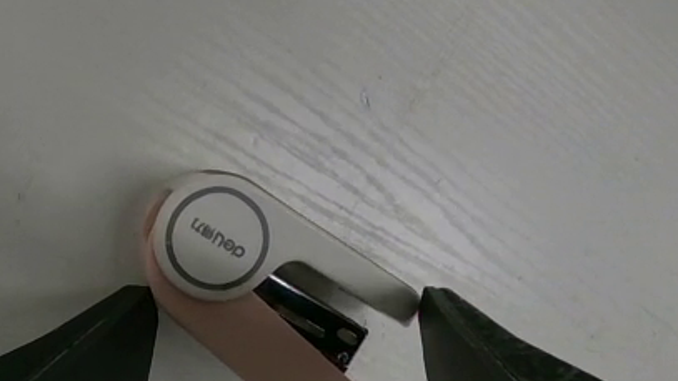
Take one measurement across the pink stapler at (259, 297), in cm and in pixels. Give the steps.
Actual size ≈ 3.7 cm
Opposite edges: (219, 358), (309, 222)
Apparent size = √((309 - 219)² + (358 - 222)²) = 163 px
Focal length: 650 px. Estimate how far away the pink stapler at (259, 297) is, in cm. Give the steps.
Depth = focal length · actual size / apparent size = 650 · 3.7 / 163 = 14.8 cm
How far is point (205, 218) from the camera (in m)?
0.14
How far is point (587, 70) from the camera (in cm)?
18.7
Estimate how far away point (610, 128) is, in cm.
19.1
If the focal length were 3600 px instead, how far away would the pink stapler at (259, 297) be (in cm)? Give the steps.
Depth = focal length · actual size / apparent size = 3600 · 3.7 / 163 = 81.7 cm
